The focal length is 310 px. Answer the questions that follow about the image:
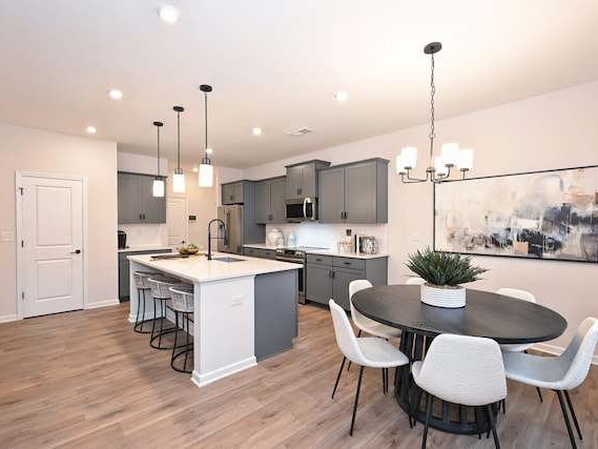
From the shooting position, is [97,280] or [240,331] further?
[97,280]

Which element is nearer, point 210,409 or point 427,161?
point 210,409

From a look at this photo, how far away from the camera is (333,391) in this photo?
2356mm

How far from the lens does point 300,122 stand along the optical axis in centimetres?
396

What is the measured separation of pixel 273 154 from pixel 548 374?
16.1 ft

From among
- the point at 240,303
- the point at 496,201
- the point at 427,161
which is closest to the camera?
the point at 240,303

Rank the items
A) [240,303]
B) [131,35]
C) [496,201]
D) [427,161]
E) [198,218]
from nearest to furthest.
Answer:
[131,35], [240,303], [496,201], [427,161], [198,218]

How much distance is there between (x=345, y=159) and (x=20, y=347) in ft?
15.9

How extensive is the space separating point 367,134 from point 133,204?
13.7 feet

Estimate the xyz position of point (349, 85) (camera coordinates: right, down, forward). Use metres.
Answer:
(0.47, -1.31, 2.91)

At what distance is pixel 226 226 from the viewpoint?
670 centimetres

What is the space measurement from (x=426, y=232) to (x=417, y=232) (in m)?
0.12

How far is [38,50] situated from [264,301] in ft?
8.93

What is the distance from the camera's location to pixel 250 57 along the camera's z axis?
7.86ft

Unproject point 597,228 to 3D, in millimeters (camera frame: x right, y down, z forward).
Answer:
(2736, 38, 2896)

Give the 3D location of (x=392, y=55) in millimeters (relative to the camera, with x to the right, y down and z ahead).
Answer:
(720, -1308, 2395)

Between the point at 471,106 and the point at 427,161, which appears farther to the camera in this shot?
the point at 427,161

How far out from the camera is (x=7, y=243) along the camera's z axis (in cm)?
400

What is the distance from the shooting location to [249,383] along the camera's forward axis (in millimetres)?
2547

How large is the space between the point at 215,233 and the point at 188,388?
16.7 feet

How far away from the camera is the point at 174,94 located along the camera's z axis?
9.97 feet

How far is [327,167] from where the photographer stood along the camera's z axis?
521cm

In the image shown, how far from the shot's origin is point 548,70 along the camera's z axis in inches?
106
